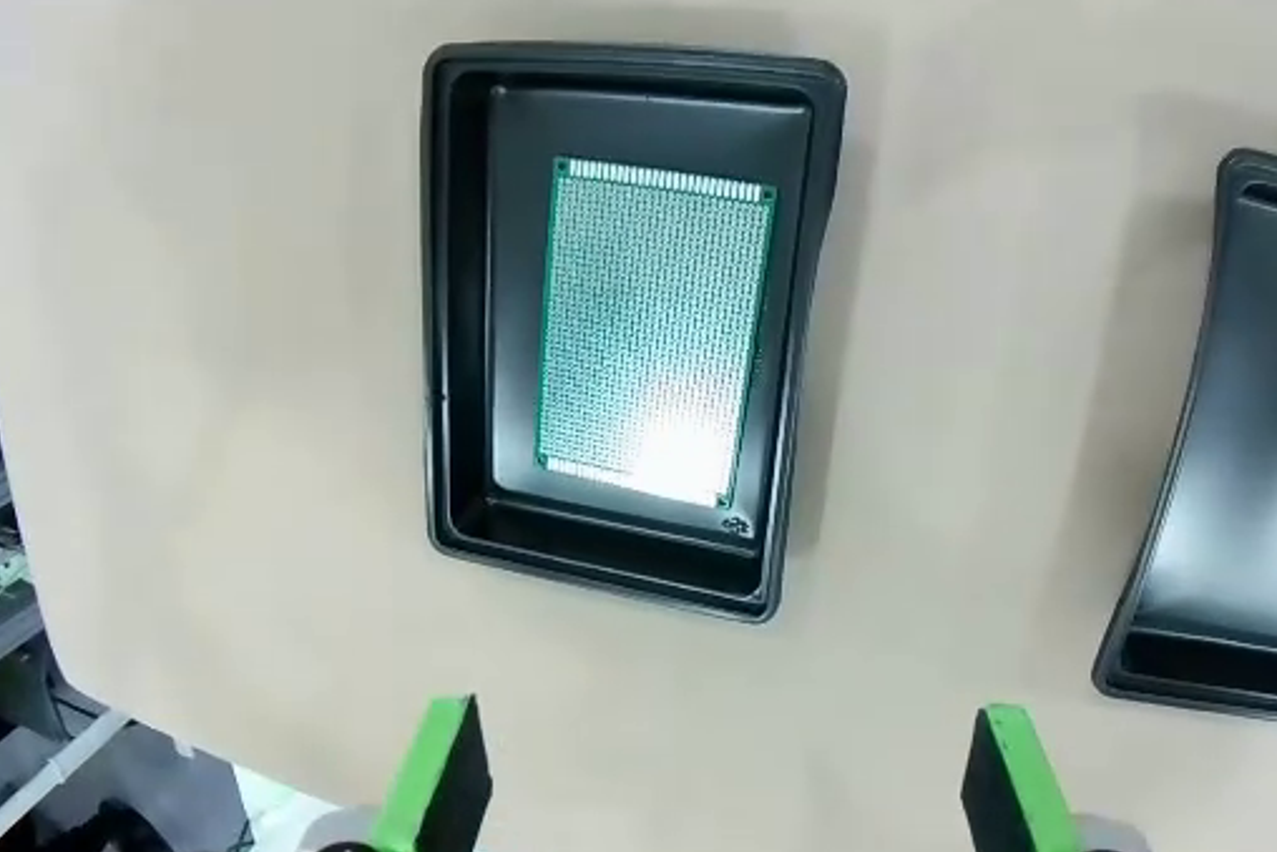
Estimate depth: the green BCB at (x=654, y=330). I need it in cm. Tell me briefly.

Measured from the camera, the green BCB at (x=654, y=330) is 31.8 cm away.

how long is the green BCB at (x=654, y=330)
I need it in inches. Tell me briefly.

From one end to the other, the green BCB at (x=654, y=330) is roughly 4.7 in.

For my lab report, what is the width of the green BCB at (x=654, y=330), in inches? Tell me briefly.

The physical width of the green BCB at (x=654, y=330) comes out to 3.1 in.

